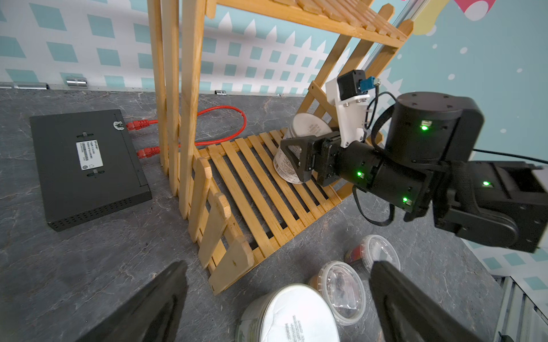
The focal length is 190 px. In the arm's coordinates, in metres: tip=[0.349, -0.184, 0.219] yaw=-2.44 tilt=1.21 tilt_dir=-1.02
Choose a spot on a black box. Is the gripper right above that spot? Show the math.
Black box: pixel (90, 170)
Spot straight below the gripper: (217, 315)
Offset right in the picture ≈ -0.195 m
Offset up in the picture ≈ 0.138 m
Picture right, in the arm's axes = (cos(yaw), sin(yaw)) = (cos(-2.44), sin(-2.44)) = (-0.764, -0.645)
Picture up, in the arm's axes = (-sin(yaw), cos(yaw)) = (0.645, -0.764)
Move = offset right · picture right + offset up · picture up = -0.195 · (-0.764, -0.645) + 0.138 · (0.645, -0.764) = (0.238, 0.020) m
Goal = tip + move = (0.349, -0.184) + (0.238, 0.020) = (0.587, -0.164) m
Length of the move = √(0.238² + 0.020²) = 0.239 m
Lined up (within 0.02 m)? 0.239 ≥ 0.02, so no
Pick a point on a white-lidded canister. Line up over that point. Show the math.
White-lidded canister: pixel (307, 125)
Spot straight below the gripper: (217, 315)
Offset right in the picture ≈ 0.091 m
Offset up in the picture ≈ 0.249 m
Picture right, in the arm's axes = (cos(yaw), sin(yaw)) = (cos(-2.44), sin(-2.44)) = (-0.764, -0.645)
Picture up, in the arm's axes = (-sin(yaw), cos(yaw)) = (0.645, -0.764)
Move = offset right · picture right + offset up · picture up = 0.091 · (-0.764, -0.645) + 0.249 · (0.645, -0.764) = (0.091, -0.249) m
Goal = tip + move = (0.349, -0.184) + (0.091, -0.249) = (0.440, -0.433) m
Length of the move = √(0.091² + (-0.249)²) = 0.265 m
Lined up before moving (within 0.02 m)? 0.265 ≥ 0.02, so no
